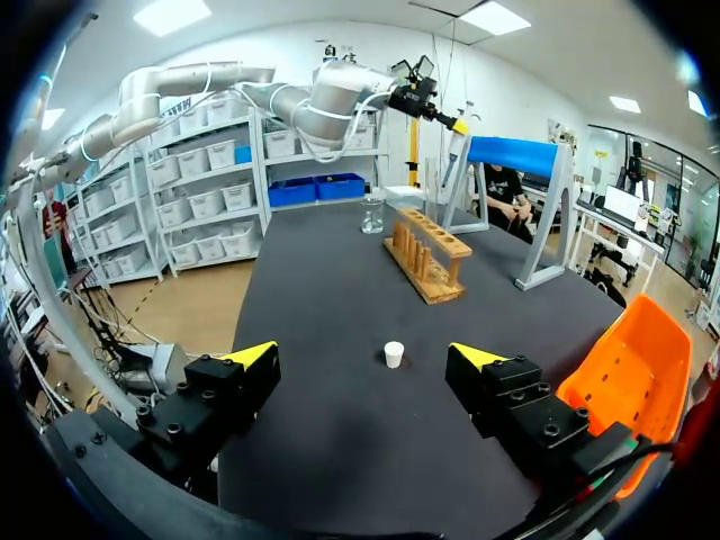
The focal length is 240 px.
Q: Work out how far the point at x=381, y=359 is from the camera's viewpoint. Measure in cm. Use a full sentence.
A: From where the picture was taken, the point at x=381, y=359 is about 27 cm away.
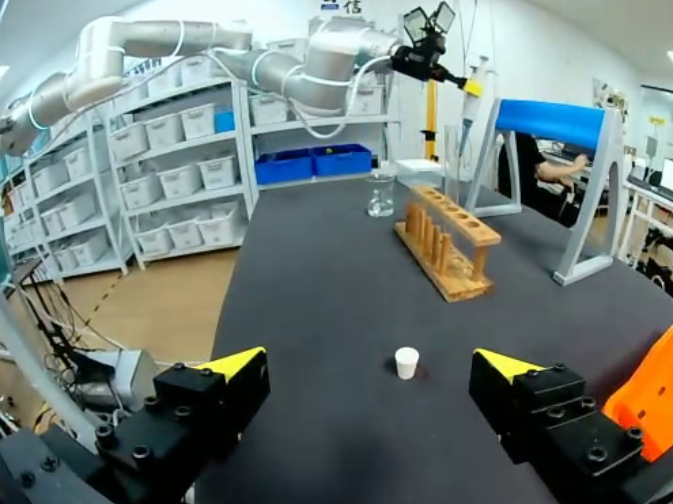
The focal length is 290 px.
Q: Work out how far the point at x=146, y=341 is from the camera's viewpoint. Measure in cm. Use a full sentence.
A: From where the picture was taken, the point at x=146, y=341 is about 137 cm away.
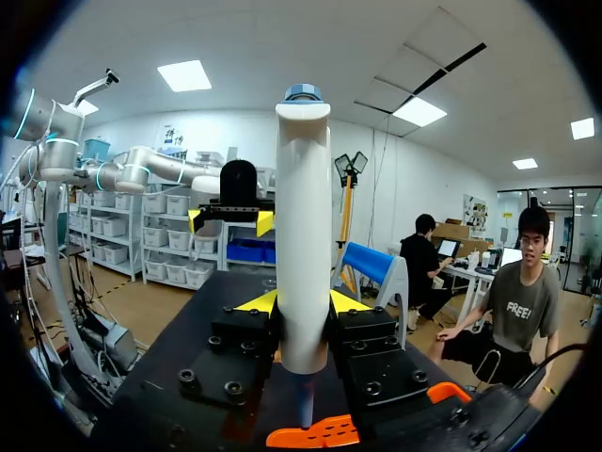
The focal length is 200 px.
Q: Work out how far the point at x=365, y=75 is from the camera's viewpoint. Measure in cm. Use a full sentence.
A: From where the picture was taken, the point at x=365, y=75 is about 164 cm away.
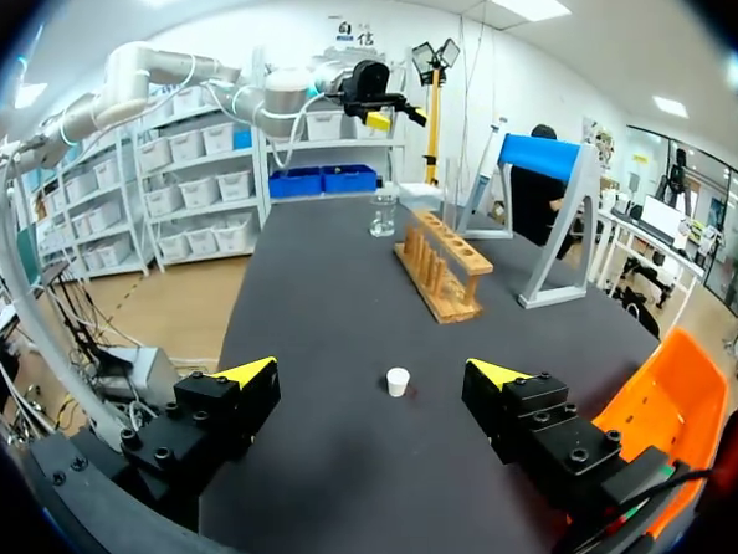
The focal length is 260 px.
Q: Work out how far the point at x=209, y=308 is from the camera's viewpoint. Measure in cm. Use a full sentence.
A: From where the picture was taken, the point at x=209, y=308 is about 155 cm away.
